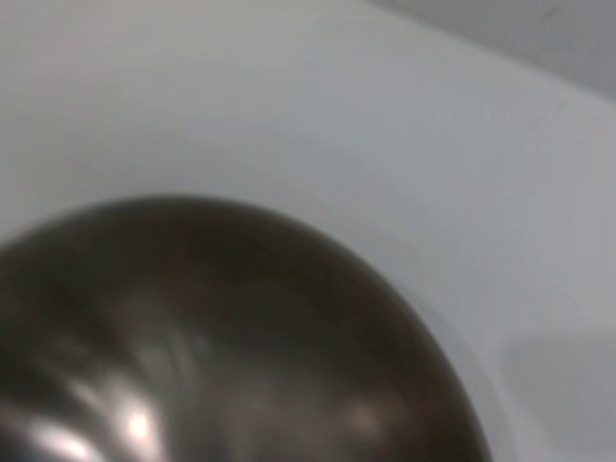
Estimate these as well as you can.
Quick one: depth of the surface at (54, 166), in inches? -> 12.0 in.
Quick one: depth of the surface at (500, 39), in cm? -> 35.1 cm.
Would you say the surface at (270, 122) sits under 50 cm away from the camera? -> Yes.
